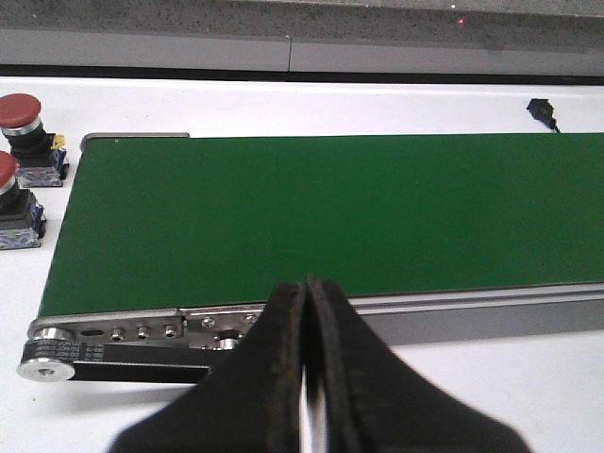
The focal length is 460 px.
How far into the scene is the spot at pixel [427, 230], counting from the camera? Use a full sentence. In camera coordinates, the spot at pixel [427, 230] has a depth of 322mm.
Give the 3D distance separating the spot at pixel [196, 173] and the spot at pixel [315, 119]. Use a full sentence. The spot at pixel [196, 173] and the spot at pixel [315, 119] sit about 203mm from each other.
The spot at pixel [315, 119] or the spot at pixel [196, 173]: which one is farther away from the camera? Use a full sentence. Of the spot at pixel [315, 119] and the spot at pixel [196, 173], the one farther from the camera is the spot at pixel [315, 119].
